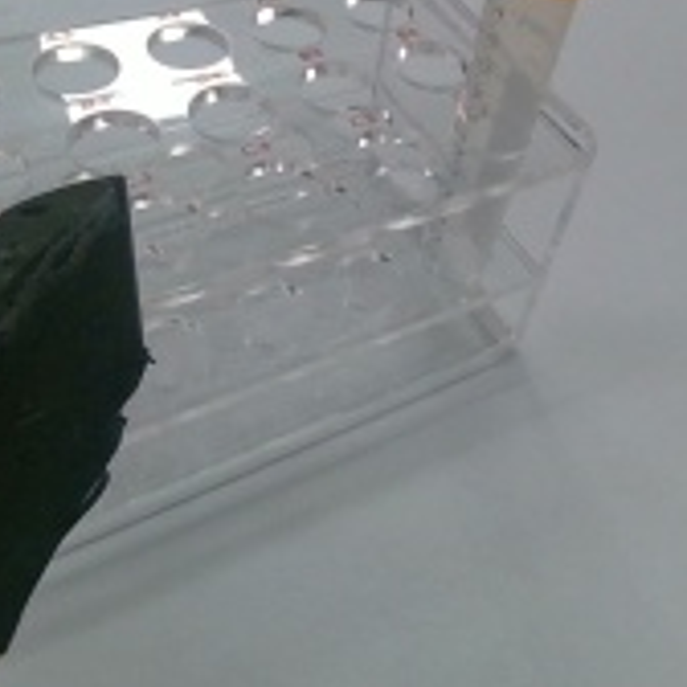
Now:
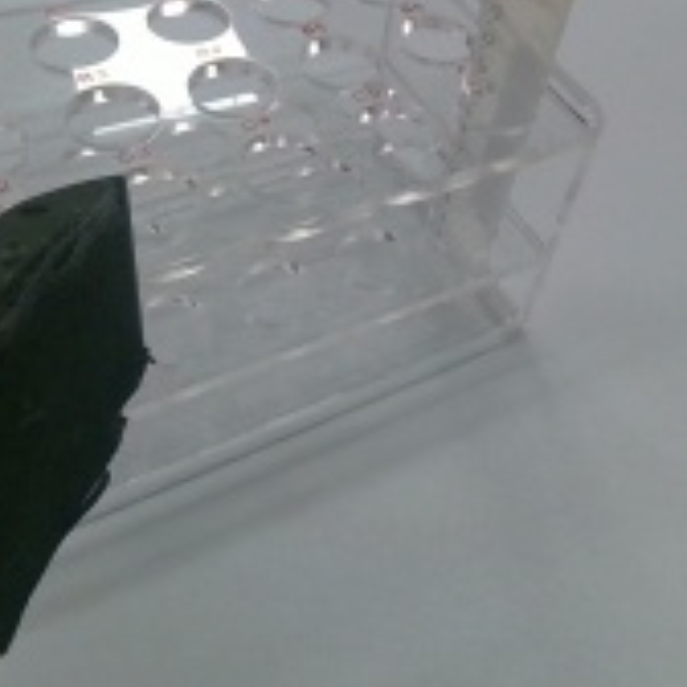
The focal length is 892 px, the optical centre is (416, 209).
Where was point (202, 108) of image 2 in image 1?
[202, 133]
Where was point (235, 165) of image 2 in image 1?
[233, 187]
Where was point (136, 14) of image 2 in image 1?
[136, 39]
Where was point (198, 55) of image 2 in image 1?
[197, 80]
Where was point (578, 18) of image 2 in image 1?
[567, 38]
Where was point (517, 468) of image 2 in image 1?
[511, 486]
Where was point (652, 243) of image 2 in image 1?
[642, 262]
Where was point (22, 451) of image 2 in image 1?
on the gripper
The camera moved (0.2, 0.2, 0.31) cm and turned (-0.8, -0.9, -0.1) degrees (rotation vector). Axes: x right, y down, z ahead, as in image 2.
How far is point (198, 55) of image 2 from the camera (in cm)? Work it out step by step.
In image 1: (197, 80)
Lens distortion: small
Without the rotation = (197, 80) rotated by (0.8, 0.9, 0.1) degrees = (212, 67)
Parallax in x = 212 - 198 = 14 px
Pixels from centre = 212 - 416 = -204 px
Depth = (focal length * move right - pixels from centre * move ahead) / parallax = (892 * 0.2 - (-204) * 0.31) / 14 = (178.4 - (-63.24)) / 14 = 241.64 / 14 = 17.3 cm
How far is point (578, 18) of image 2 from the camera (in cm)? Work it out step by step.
In image 1: (567, 38)
Lens distortion: small
Without the rotation = (567, 38) rotated by (0.8, 0.9, 0.1) degrees = (582, 25)
Parallax in y = 25 - 18 = 7 px, too small to triangulate
Depth by eye ≈ 34.4 cm
